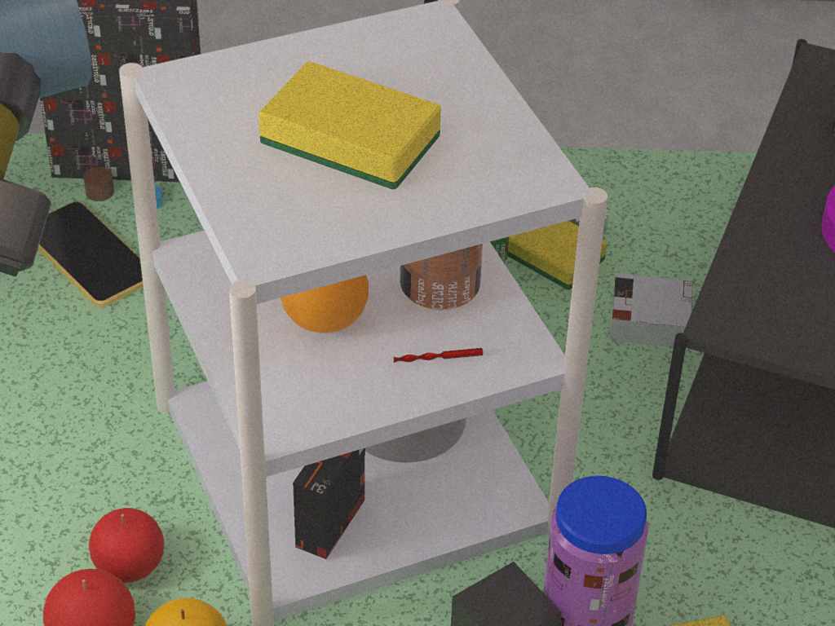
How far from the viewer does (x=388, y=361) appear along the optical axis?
4.811ft

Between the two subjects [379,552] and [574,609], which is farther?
[379,552]

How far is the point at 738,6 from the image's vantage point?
329.7 centimetres

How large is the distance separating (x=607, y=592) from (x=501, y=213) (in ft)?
1.057

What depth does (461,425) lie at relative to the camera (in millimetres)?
1643

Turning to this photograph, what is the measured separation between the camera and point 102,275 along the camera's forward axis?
180.7cm

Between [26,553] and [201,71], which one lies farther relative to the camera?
[26,553]

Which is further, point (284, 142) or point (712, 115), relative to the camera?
point (712, 115)

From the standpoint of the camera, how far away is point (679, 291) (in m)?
1.778

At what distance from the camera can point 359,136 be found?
1.334m

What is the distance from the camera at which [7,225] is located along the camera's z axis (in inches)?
53.65

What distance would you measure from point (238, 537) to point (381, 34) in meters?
0.437

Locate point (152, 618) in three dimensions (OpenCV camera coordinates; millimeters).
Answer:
(-208, 240, 1460)

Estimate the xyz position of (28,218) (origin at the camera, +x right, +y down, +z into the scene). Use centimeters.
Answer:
(-28.7, -6.9, 137.1)

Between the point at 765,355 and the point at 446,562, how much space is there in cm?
31.7

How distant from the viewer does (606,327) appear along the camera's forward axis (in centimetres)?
178.3

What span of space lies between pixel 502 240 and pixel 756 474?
1.061 feet
